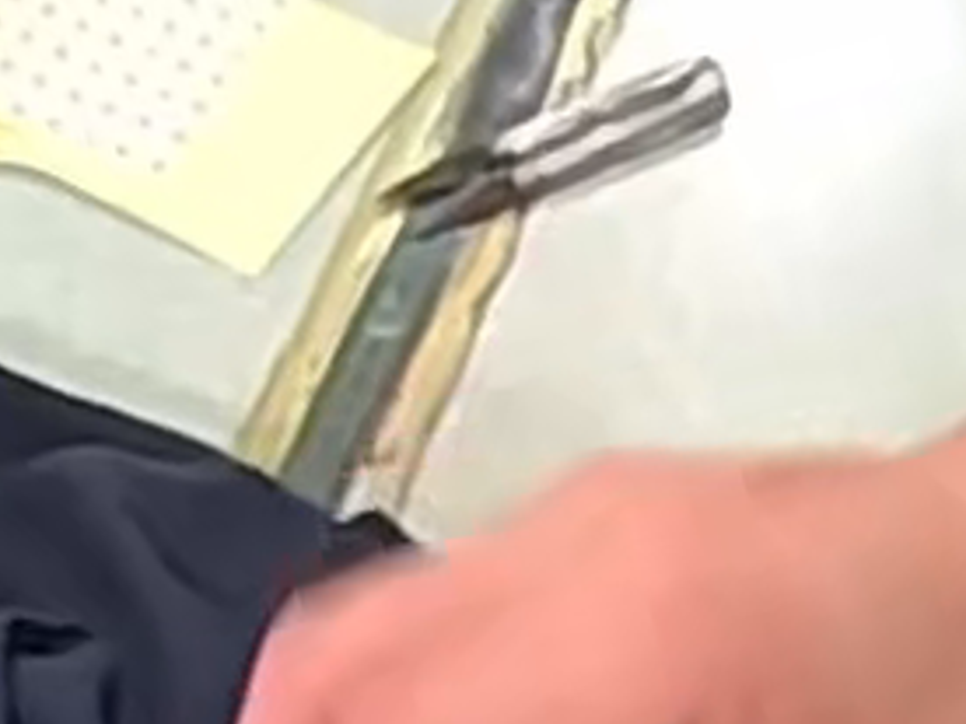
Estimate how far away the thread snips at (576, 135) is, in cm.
70.3
